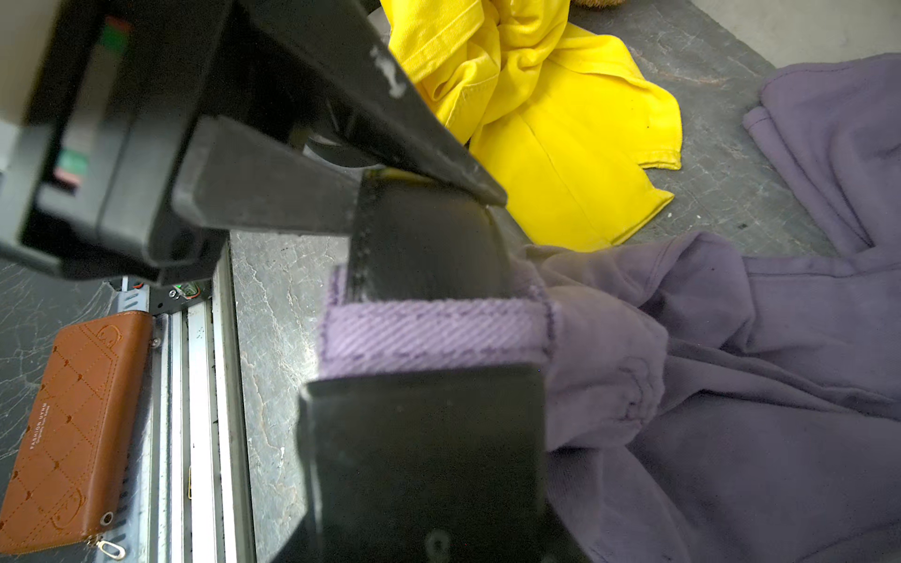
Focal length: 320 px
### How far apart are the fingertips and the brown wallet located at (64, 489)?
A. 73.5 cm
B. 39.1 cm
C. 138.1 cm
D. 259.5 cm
B

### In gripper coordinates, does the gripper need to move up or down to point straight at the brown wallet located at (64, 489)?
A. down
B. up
A

